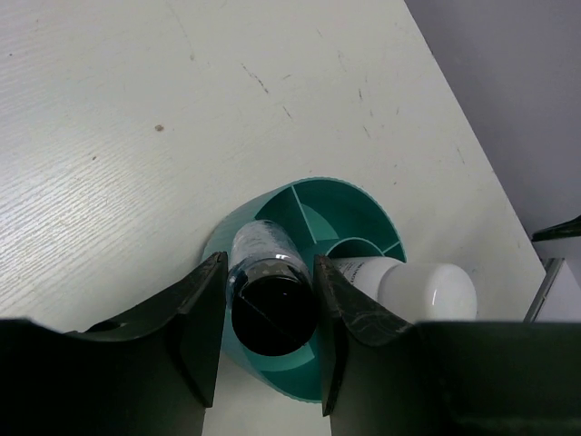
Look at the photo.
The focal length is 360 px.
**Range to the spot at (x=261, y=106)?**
Estimated at 13.4 inches.

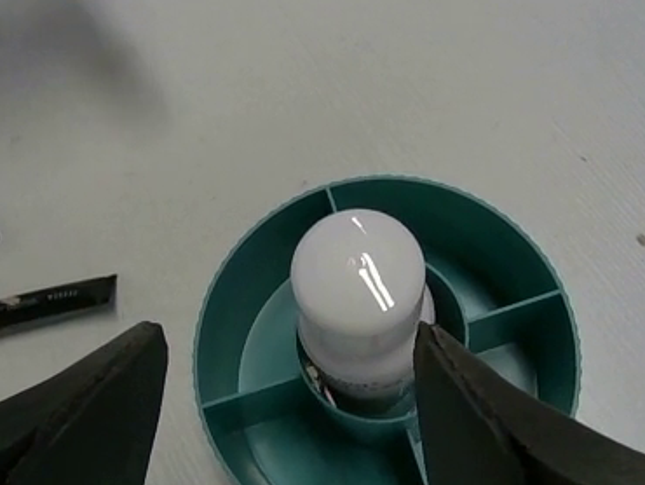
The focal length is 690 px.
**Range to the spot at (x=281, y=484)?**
Estimated at 12.0 inches.

